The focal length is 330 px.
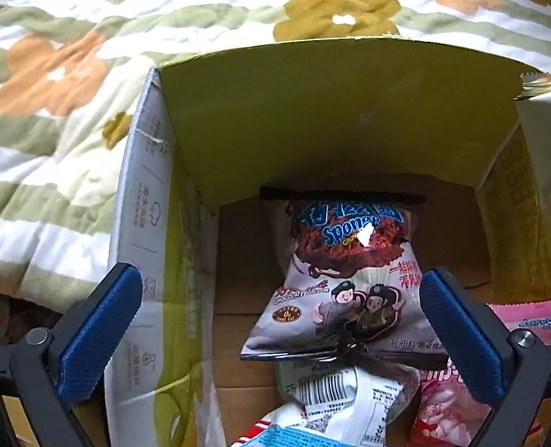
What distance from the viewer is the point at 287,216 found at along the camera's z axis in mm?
217

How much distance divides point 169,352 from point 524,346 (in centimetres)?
15.0

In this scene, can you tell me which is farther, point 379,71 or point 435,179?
point 435,179

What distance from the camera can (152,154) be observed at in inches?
5.76

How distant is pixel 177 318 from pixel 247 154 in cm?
11.0

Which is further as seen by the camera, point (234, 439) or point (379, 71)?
point (234, 439)

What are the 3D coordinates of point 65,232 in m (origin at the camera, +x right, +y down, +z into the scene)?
(-0.318, 0.025, 0.430)

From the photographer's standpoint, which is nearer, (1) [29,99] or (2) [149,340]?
(2) [149,340]

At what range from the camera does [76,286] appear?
41.7cm

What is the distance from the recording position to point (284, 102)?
0.18m

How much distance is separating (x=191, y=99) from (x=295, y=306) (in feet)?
0.41

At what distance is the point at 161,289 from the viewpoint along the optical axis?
151mm

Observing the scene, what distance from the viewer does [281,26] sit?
549 millimetres

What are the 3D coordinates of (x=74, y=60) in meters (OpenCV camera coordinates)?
(-0.413, -0.313, 0.518)

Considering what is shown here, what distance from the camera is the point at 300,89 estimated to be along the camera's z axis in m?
0.17

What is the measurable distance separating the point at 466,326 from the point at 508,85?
0.18 metres

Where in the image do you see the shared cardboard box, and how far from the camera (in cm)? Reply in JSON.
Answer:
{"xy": [336, 125], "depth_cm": 20.3}

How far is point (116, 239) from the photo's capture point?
0.12 meters
